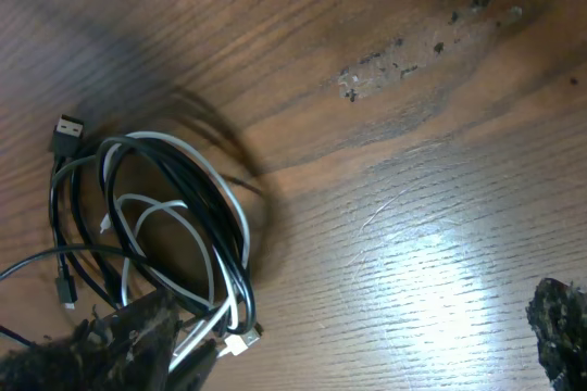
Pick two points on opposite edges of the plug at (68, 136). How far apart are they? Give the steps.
Real span ≈ 1.8 cm
Opposite edges: (53, 134), (79, 139)
Apparent span = √((79 − 53)² + (139 − 134)²) = 26 px
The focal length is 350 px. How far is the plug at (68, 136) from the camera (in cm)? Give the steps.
Distance = focal length × real span / apparent span = 350 × 1.8 / 26 = 24.2 cm
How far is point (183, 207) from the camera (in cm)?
22.1
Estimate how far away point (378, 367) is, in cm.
21.6
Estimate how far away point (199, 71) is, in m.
0.189
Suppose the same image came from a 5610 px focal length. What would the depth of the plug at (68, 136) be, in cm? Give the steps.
Distance = focal length × real span / apparent span = 5610 × 1.8 / 26 = 388.4 cm
